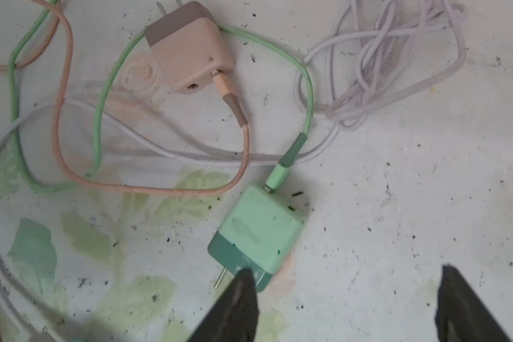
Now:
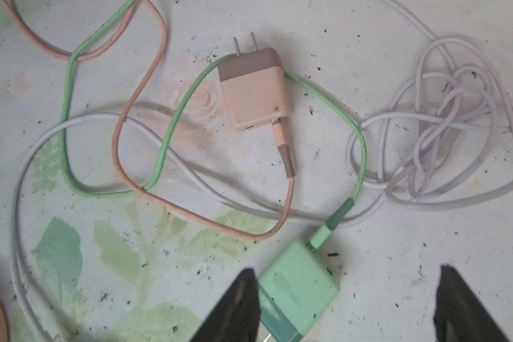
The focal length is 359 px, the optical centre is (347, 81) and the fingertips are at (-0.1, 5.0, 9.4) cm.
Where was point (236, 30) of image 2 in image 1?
out of view
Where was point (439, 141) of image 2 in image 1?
[381, 54]
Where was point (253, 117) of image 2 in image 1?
[189, 74]
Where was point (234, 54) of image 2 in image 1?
[161, 18]
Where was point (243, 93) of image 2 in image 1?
[174, 51]
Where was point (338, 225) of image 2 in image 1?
[294, 161]
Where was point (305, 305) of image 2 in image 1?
[267, 243]
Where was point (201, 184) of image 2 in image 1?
[155, 154]
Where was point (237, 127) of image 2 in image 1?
[178, 88]
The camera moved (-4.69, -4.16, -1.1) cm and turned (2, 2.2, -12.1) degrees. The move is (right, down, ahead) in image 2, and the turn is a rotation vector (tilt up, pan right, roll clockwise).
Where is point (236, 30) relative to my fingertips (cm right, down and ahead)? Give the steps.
Same point in image 1: out of view, so can't triangulate
Depth ≈ 28.2 cm
Right of the camera ≈ -8.6 cm
Down from the camera ≈ -3.7 cm
From the fingertips = (right, down, depth) − fingertips = (-8.6, -3.7, 28.2) − (-0.1, 5.0, 9.4) = (-8.5, -8.7, 18.8) cm
Would closing now pinch that exact spot? no
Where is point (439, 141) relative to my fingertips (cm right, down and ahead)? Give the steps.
Same point in image 1: (381, 54)
Lens distortion: small, but non-square pixels can throw off triangulation
Depth ≈ 24.4 cm
Right of the camera ≈ 6.3 cm
Down from the camera ≈ 3.8 cm
From the fingertips = (right, down, depth) − fingertips = (6.3, 3.8, 24.4) − (-0.1, 5.0, 9.4) = (6.4, -1.2, 15.0) cm
Would closing now pinch that exact spot? no
